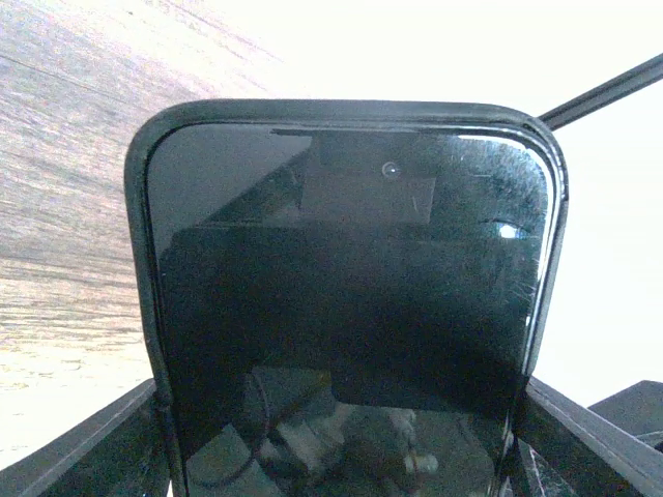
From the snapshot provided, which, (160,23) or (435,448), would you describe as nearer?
(435,448)

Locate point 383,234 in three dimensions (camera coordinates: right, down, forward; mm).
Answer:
(9, -3, 74)

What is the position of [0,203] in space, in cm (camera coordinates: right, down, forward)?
(-19.6, -2.8, 23.4)

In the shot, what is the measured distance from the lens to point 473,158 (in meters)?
0.070

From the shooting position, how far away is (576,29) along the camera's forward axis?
55.7 cm

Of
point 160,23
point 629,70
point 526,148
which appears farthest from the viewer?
point 629,70

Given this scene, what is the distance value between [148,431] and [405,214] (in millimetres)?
65

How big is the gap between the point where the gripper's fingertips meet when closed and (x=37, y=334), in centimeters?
21.5

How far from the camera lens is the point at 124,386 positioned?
0.250 metres

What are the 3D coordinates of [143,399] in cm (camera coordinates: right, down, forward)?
(-3.8, 2.9, 7.9)

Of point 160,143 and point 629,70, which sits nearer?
point 160,143

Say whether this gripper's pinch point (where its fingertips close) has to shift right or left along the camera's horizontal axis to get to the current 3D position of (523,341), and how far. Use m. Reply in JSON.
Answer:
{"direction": "right", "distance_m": 0.036}

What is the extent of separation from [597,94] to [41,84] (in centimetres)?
76.4

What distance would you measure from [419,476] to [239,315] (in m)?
0.053

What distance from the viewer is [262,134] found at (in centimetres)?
6.9

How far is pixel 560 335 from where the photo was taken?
0.648 m

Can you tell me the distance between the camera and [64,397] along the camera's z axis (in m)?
0.226

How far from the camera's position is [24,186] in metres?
0.245

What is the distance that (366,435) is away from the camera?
0.086 m

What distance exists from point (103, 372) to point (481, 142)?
0.258 m

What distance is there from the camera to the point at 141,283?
0.077 metres

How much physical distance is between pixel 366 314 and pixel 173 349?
0.039m

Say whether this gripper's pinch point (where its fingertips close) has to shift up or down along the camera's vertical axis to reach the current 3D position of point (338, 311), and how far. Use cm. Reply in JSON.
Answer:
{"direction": "up", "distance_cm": 2.3}

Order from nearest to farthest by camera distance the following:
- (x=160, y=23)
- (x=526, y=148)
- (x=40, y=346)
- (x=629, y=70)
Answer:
(x=526, y=148) < (x=40, y=346) < (x=160, y=23) < (x=629, y=70)

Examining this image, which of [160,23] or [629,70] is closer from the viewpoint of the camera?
[160,23]

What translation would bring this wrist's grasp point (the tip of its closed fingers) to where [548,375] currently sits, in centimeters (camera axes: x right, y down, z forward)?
(34.2, 16.4, 55.2)

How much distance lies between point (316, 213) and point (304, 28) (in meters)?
0.531
